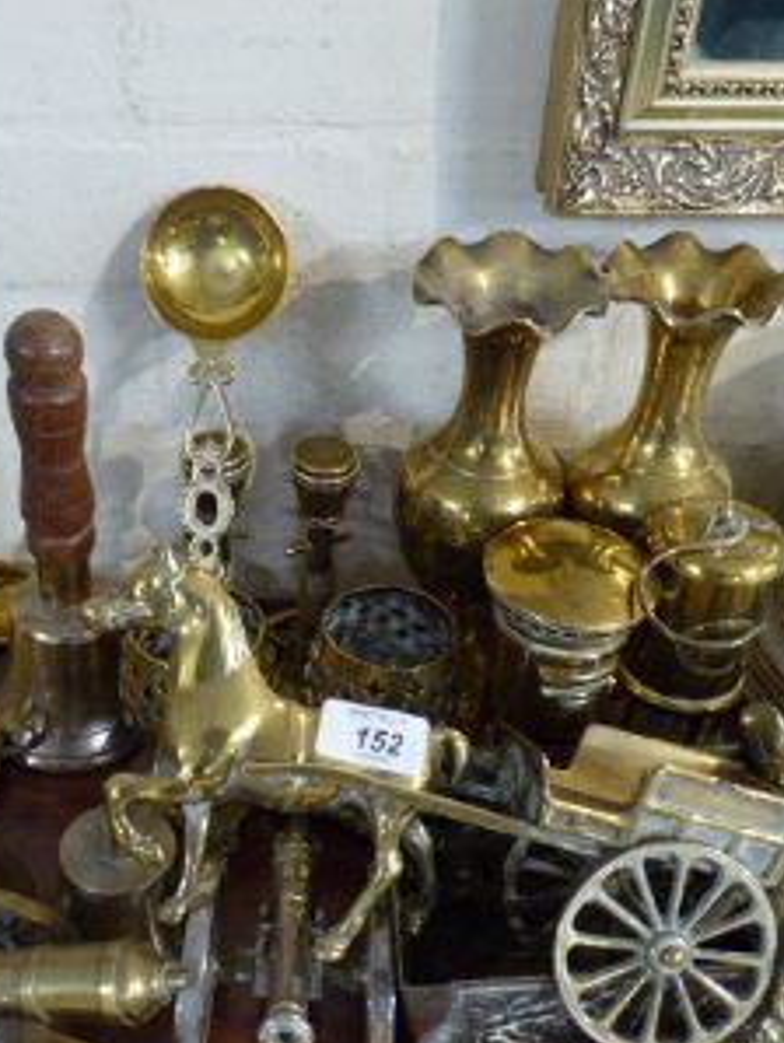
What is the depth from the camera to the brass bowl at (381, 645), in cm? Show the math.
Edge pixels: (309, 652), (457, 652)
Physical span parallel to the image plane: about 8.9 cm
Span in pixels = 457 - 309 = 148 px
Focal length: about 1320 px
Distance from the camera = focal length * physical span / span in pixels = 1320 * 8.9 / 148 = 79.4 cm
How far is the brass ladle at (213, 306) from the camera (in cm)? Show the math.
Edge pixels: (215, 186), (215, 572)
Physical span parallel to the image plane: about 23.5 cm
Span in pixels = 572 - 186 = 386 px
Distance from the camera = focal length * physical span / span in pixels = 1320 * 23.5 / 386 = 80.4 cm
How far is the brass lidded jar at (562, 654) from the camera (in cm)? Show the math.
Edge pixels: (562, 516), (562, 762)
Physical span parallel to the image plane: about 14.0 cm
Span in pixels = 762 - 516 = 246 px
Distance from the camera = focal length * physical span / span in pixels = 1320 * 14.0 / 246 = 75.1 cm
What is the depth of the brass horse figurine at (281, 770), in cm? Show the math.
Edge pixels: (85, 613), (407, 833)
Physical span parallel to the image plane: about 20.1 cm
Span in pixels = sqrt((407 - 85)^2 + (833 - 613)^2) = 390 px
Distance from the camera = focal length * physical span / span in pixels = 1320 * 20.1 / 390 = 68.0 cm
